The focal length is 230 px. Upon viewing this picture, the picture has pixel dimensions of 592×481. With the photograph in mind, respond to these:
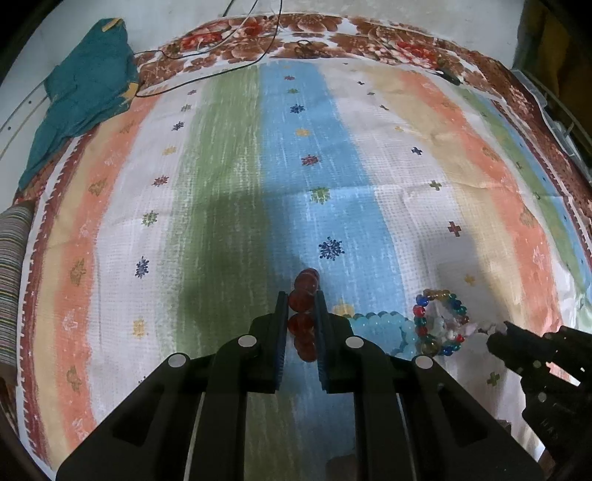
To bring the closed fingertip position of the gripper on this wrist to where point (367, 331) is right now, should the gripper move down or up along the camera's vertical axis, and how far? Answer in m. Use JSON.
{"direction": "down", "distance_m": 0.038}

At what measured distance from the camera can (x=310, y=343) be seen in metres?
0.113

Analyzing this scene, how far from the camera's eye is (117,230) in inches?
8.09

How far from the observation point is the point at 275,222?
0.217 metres

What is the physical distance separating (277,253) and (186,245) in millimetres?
90

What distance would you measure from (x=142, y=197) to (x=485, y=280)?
16.19 inches

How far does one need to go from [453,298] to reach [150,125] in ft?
1.639

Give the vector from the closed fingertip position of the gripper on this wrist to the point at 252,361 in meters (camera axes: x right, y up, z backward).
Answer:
(-0.017, -0.007, 0.058)

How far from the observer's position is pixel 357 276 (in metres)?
0.194

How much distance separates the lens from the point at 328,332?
83 mm

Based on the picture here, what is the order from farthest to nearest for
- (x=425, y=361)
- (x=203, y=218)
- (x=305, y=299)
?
(x=203, y=218) → (x=305, y=299) → (x=425, y=361)

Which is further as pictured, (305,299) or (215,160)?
(215,160)

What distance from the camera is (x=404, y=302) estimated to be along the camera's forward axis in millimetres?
183

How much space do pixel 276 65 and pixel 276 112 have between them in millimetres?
212

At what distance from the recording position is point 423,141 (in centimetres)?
27.4

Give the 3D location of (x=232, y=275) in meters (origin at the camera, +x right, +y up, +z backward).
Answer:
(-0.059, -0.027, -0.192)

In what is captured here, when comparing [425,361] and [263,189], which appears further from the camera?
[263,189]

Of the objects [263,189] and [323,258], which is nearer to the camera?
[323,258]

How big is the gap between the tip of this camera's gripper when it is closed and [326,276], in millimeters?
68

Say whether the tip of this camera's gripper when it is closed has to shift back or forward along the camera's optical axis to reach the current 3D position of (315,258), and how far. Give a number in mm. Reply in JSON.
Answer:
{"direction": "forward", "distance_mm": 71}

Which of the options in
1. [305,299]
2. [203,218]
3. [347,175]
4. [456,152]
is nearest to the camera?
[305,299]

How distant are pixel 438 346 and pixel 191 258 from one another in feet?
0.798

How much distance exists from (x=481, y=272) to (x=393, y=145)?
0.195m

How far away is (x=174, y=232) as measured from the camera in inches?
8.17

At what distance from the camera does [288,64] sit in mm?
383

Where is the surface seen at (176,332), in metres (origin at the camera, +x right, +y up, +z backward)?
(-0.106, -0.076, -0.164)

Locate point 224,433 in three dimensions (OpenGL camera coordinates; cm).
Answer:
(-1.9, -4.6, -3.9)
